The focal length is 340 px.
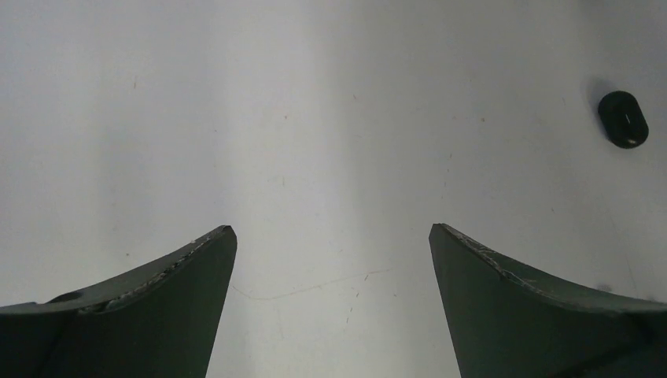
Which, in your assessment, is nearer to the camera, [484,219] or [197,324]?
[197,324]

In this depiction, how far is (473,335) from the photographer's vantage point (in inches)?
4.07

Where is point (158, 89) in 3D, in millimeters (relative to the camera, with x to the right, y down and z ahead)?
(-177, -100, 336)

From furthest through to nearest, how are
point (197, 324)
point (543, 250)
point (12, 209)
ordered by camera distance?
1. point (543, 250)
2. point (12, 209)
3. point (197, 324)

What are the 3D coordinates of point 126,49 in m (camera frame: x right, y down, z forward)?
(-0.210, -0.140, 0.336)

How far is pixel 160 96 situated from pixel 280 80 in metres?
0.120

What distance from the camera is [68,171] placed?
0.319m

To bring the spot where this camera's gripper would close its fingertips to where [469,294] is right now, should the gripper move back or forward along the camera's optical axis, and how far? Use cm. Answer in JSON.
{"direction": "back", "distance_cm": 4.3}

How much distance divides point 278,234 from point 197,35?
0.723 ft

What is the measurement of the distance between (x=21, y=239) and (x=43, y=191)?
47 mm

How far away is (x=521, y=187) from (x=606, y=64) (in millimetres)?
188

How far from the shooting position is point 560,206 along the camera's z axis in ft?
1.233

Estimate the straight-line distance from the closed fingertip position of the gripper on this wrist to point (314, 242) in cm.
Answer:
19.5

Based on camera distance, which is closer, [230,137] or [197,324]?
[197,324]

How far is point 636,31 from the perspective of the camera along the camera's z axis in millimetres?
408

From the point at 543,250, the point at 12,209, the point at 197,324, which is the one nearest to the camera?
the point at 197,324

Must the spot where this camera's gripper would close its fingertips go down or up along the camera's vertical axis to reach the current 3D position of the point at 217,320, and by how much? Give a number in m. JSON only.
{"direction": "down", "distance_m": 0.032}

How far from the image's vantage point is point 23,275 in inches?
12.05

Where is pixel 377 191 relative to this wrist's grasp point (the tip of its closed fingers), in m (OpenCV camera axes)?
(0.045, -0.017, 0.203)

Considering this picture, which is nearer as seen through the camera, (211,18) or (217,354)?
(217,354)

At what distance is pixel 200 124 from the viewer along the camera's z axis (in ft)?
1.107

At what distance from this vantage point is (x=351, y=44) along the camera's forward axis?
36.4cm

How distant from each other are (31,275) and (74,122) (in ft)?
0.480

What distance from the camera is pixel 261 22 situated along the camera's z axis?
355mm

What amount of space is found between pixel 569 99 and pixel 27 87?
0.571m

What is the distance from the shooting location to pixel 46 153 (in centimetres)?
31.8

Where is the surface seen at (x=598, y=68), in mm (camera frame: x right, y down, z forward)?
(311, -144, 398)
